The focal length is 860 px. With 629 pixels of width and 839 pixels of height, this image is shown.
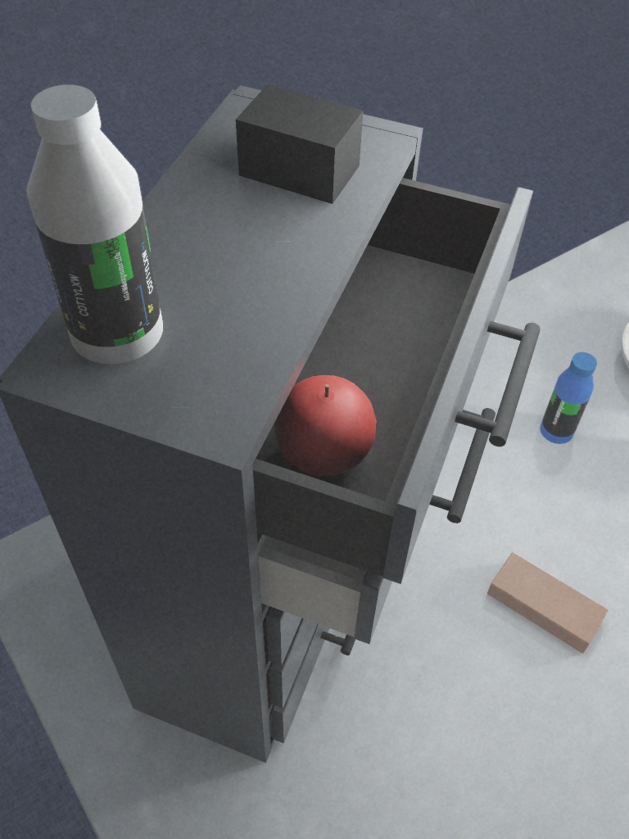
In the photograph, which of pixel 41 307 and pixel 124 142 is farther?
pixel 124 142

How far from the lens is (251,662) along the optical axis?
680 millimetres

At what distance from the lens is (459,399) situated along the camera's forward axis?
54.3cm

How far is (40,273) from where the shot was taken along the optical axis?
262.7 centimetres

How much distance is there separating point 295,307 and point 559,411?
0.65 meters

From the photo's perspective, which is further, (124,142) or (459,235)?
(124,142)

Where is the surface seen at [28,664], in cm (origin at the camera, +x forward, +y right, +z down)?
(94.6, -31.6, 27.0)

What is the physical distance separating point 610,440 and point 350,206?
0.69 meters

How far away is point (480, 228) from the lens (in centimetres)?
67.5

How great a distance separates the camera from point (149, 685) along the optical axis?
0.83m

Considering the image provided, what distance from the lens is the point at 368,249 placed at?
0.73m

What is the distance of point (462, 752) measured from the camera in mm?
896

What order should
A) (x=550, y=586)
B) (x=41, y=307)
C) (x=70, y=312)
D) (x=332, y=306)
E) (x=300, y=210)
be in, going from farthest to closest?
(x=41, y=307) → (x=550, y=586) → (x=300, y=210) → (x=332, y=306) → (x=70, y=312)

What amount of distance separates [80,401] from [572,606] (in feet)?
2.23

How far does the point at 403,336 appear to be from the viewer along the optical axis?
0.67 m

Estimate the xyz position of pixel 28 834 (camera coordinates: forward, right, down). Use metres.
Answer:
(1.662, -0.555, 0.805)

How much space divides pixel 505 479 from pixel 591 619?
0.710ft
